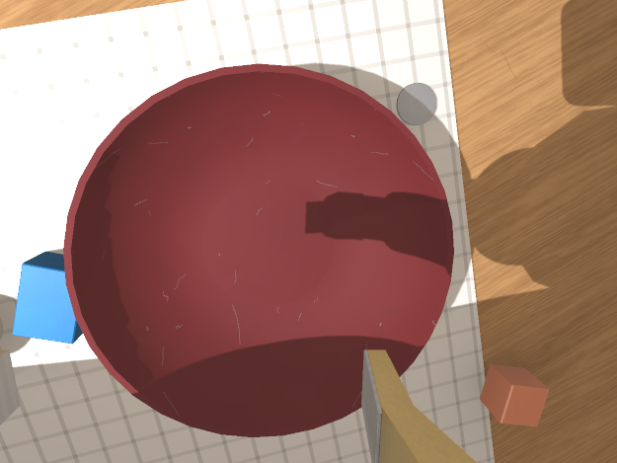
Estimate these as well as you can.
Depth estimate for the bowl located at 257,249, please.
approximately 23.2 centimeters
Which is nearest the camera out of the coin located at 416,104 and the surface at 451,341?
the coin located at 416,104
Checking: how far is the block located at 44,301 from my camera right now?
approximately 20.6 centimeters
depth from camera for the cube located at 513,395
approximately 24.6 centimeters
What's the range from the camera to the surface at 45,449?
approximately 24.7 centimeters
